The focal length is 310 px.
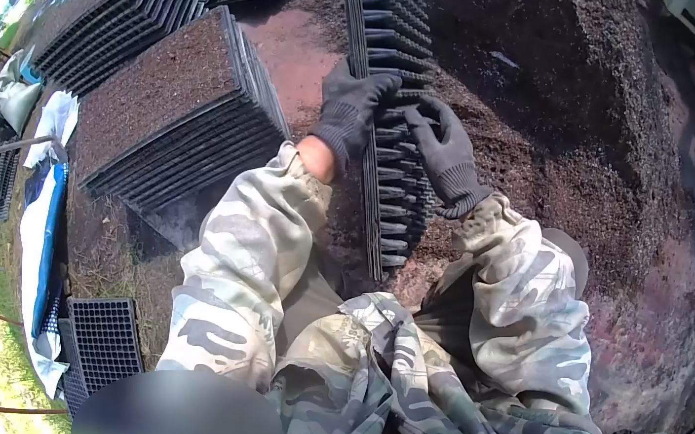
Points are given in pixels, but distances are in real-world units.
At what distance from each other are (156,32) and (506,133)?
39.24 inches

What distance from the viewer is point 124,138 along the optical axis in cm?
53.2

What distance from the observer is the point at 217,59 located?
0.518 metres

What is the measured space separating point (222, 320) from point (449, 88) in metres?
0.752

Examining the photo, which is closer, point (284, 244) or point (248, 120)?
point (284, 244)

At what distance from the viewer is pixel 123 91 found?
0.549 metres

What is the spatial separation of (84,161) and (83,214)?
0.694 m

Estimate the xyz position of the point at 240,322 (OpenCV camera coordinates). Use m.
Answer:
(-0.090, 0.091, 0.238)

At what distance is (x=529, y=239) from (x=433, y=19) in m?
0.708

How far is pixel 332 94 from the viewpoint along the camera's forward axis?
12.48 inches

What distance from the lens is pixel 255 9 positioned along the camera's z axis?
3.139ft

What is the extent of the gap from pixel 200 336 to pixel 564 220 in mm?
823

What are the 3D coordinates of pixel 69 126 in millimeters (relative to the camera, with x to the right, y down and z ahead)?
(-1575, -491, 1121)

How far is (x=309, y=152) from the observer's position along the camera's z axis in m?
0.308

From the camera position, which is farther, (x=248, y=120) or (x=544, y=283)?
(x=248, y=120)

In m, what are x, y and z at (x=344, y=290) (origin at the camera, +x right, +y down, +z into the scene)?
(-0.005, 0.167, 0.680)

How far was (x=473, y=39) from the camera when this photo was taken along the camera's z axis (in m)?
0.698

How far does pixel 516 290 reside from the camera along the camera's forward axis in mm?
271

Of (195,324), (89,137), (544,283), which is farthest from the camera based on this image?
(89,137)

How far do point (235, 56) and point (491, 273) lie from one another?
583 mm

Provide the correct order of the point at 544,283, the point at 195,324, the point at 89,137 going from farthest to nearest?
the point at 89,137 → the point at 544,283 → the point at 195,324

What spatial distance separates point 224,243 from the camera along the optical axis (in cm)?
26.9
